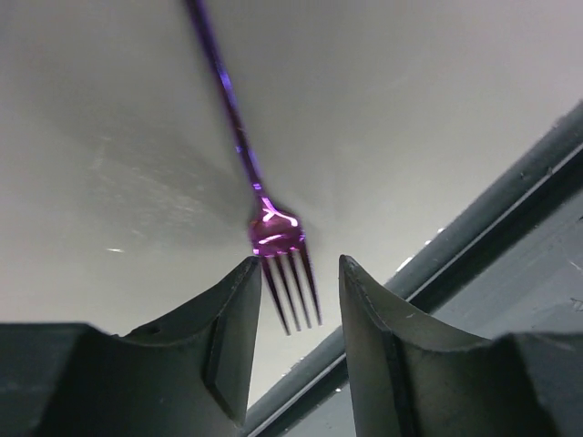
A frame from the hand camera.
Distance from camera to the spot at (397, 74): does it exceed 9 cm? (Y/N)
Y
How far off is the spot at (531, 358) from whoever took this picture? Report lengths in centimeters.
3.2 cm
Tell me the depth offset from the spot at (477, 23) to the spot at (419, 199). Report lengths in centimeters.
3.9 cm
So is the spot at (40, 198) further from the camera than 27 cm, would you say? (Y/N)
N
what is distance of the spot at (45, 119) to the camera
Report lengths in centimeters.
12.0 cm
